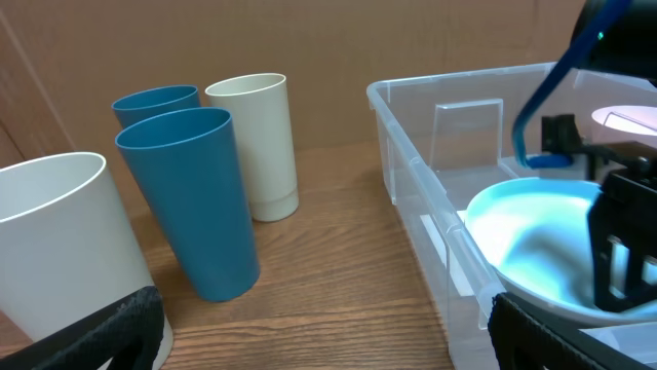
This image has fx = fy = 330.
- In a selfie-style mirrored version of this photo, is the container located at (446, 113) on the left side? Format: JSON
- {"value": "yes"}
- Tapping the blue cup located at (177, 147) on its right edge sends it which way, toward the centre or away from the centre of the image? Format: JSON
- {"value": "away from the centre"}
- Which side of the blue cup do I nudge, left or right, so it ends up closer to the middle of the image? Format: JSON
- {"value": "left"}
